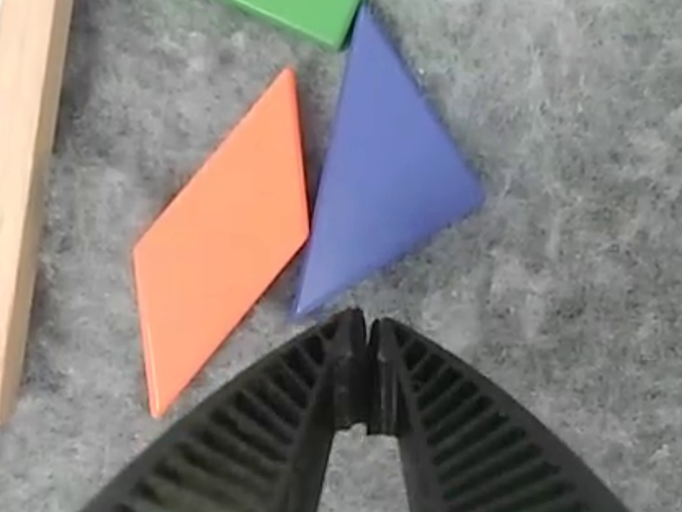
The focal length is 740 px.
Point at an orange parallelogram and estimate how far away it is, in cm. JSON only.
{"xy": [231, 231], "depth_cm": 15.3}
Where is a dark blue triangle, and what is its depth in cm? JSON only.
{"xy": [398, 182], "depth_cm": 15.5}
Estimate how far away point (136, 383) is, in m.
0.161
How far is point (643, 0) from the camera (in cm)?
16.6
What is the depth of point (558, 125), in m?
0.166
